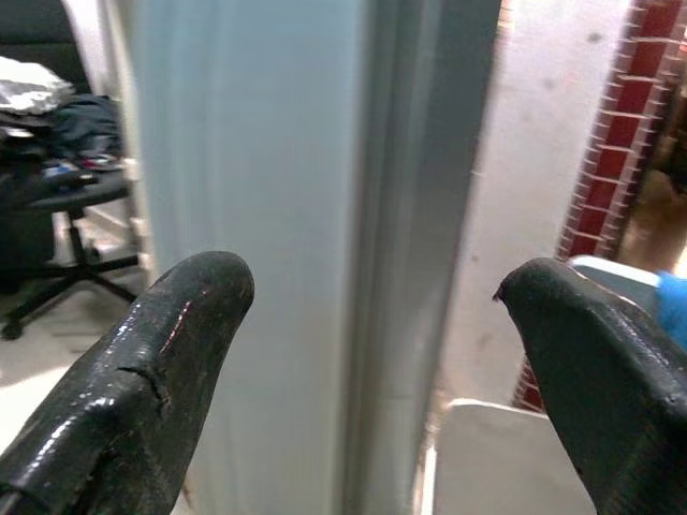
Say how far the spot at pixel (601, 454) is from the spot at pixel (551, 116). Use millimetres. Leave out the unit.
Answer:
742
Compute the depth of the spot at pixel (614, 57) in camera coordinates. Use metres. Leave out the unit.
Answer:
0.617
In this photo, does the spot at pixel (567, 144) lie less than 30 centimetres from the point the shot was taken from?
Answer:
No
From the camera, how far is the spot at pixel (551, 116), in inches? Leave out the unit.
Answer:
27.4
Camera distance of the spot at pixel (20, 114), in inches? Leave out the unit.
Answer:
44.9
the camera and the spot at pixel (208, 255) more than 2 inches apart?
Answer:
Yes
